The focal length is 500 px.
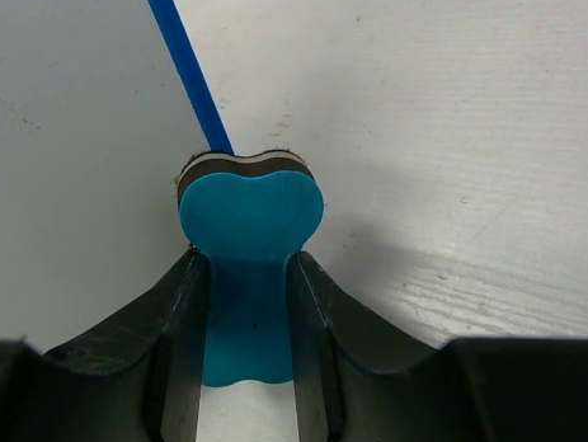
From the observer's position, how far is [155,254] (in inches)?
6.28

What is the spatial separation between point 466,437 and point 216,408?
161 millimetres

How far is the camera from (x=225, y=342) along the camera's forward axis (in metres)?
0.14

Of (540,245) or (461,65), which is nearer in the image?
(540,245)

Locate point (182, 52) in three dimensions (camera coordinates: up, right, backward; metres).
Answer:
(0.044, -0.029, -0.128)

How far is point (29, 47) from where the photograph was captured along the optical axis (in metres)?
0.12

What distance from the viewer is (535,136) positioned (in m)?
0.16

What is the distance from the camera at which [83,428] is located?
5.0 centimetres

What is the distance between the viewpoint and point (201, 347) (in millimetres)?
127

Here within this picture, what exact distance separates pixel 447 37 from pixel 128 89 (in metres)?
0.12

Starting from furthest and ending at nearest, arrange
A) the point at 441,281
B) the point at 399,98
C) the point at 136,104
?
the point at 399,98 → the point at 441,281 → the point at 136,104

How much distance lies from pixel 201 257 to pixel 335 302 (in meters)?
0.05

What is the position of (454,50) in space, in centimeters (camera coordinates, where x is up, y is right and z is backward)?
(6.1, 5.7, -18.0)

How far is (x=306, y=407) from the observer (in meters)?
0.10

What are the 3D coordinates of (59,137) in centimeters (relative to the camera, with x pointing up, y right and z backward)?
(2.3, -6.5, -13.2)

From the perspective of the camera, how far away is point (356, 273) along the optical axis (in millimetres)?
173

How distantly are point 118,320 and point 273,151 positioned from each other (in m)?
0.07

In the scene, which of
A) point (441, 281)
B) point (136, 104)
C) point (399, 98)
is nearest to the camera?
point (136, 104)

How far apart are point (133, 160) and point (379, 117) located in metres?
0.09

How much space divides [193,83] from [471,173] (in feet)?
0.30

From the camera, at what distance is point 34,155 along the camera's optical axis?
0.432 feet

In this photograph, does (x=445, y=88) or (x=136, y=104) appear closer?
(x=136, y=104)
